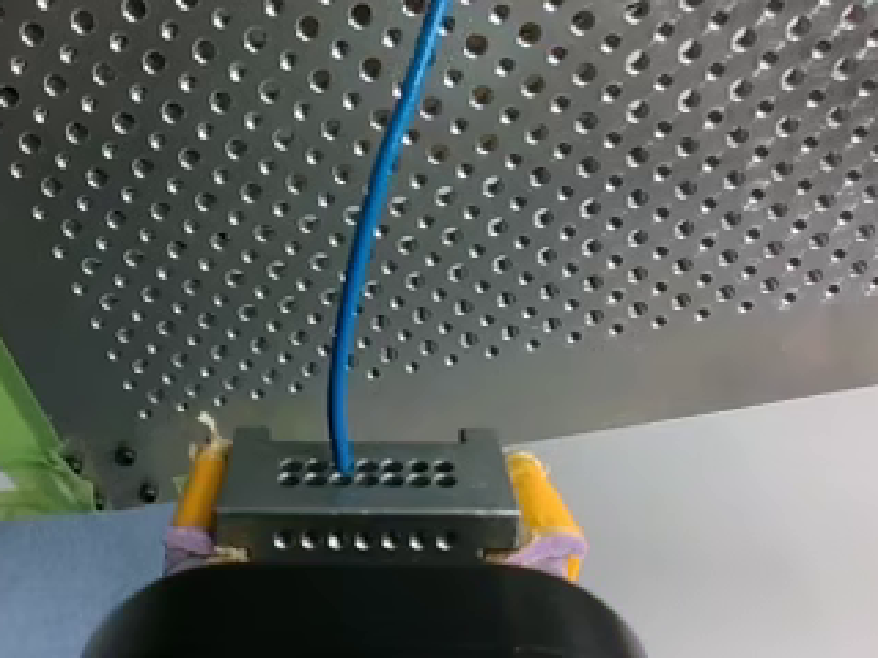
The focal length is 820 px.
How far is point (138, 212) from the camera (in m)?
0.355
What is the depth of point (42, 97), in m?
0.323
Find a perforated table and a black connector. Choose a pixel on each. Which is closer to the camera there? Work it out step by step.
Perforated table: at (624, 206), depth ≈ 35.8 cm
Black connector: at (366, 511), depth ≈ 11.0 cm
Depths: 11.0 < 35.8
Closer to the camera: black connector
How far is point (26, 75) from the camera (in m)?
0.317
